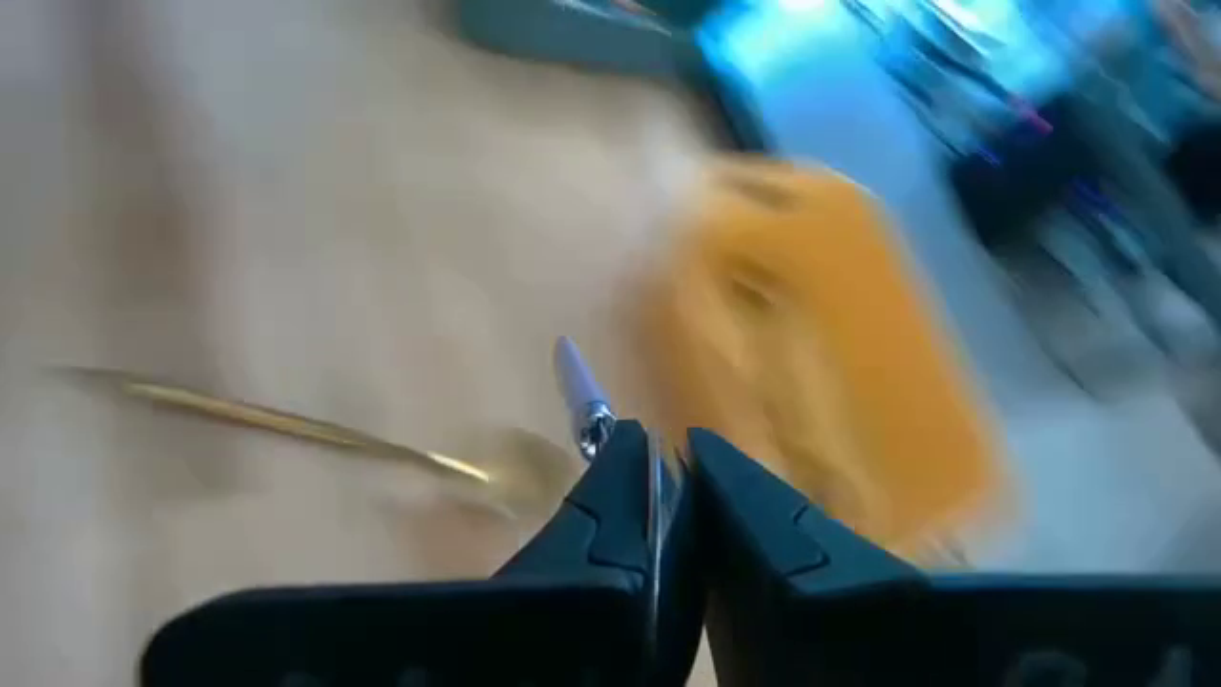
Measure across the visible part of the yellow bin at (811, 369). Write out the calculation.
True size ≈ 19.7 cm
Edges: (675, 253), (993, 436)
Apparent size = √((993 - 675)² + (436 - 253)²) = 367 px
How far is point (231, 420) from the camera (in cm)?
22.5
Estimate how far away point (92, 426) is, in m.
0.204
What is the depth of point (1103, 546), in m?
2.111
